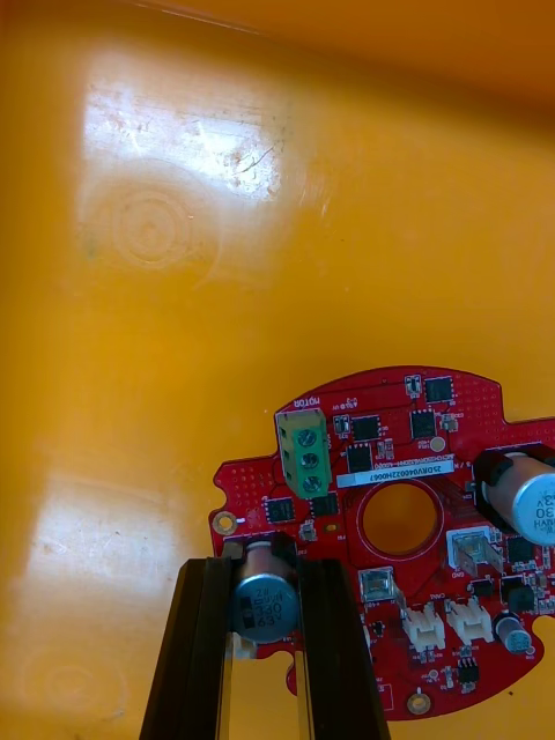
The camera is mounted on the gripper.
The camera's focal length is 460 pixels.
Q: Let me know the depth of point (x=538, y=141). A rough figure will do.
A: Depth: 12 cm.
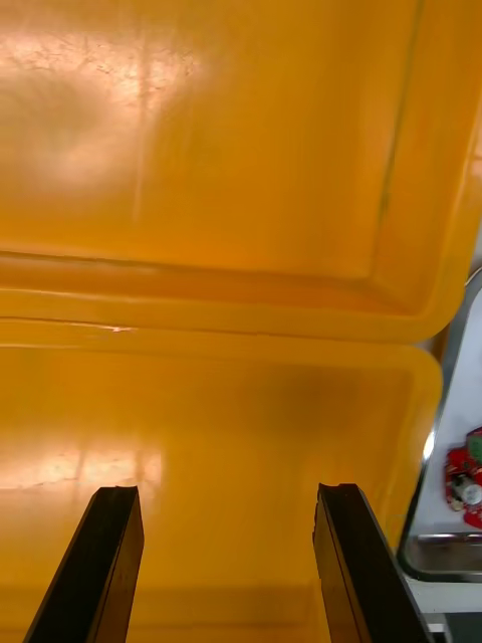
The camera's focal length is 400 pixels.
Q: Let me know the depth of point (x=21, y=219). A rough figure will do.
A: Depth: 23 cm.
